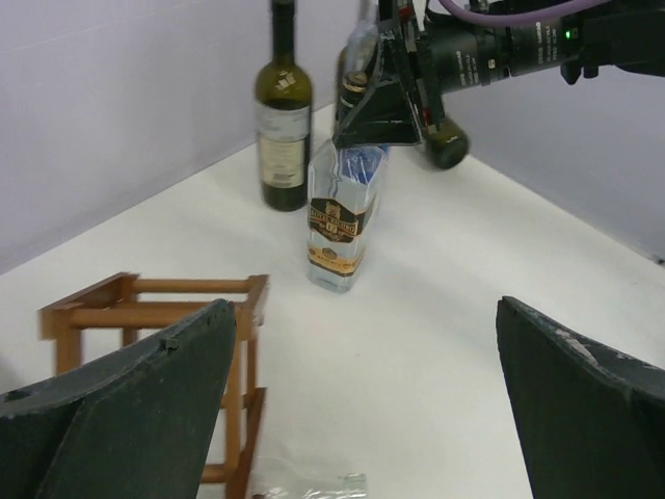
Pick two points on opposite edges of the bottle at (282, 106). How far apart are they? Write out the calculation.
Actual size ≈ 6.7 cm
Opposite edges: (257, 106), (312, 106)
Size in pixels = 312 - 257 = 55 px
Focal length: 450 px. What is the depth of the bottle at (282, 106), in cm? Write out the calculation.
Depth = focal length · actual size / size in pixels = 450 · 6.7 / 55 = 54.8 cm
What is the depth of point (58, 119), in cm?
52.1
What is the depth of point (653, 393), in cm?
7.1
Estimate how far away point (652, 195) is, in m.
0.73
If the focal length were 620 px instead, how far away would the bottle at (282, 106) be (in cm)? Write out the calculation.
Depth = focal length · actual size / size in pixels = 620 · 6.7 / 55 = 75.5 cm
